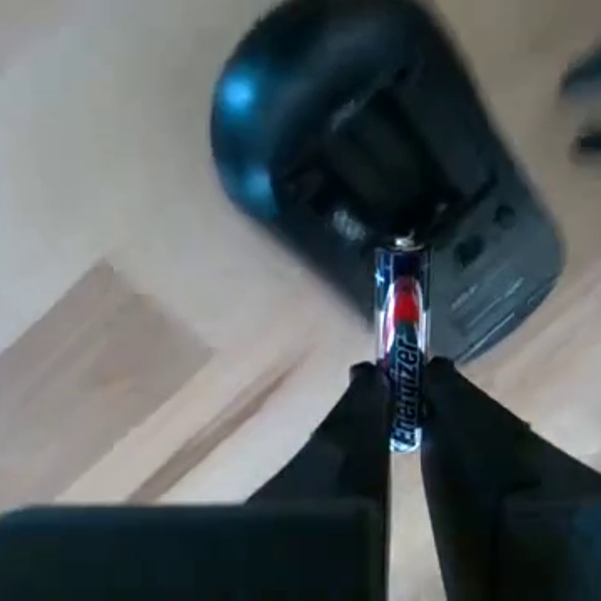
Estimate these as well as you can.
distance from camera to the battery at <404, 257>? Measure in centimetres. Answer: 9.8 centimetres
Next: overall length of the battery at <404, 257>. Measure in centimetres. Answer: 3.8 centimetres
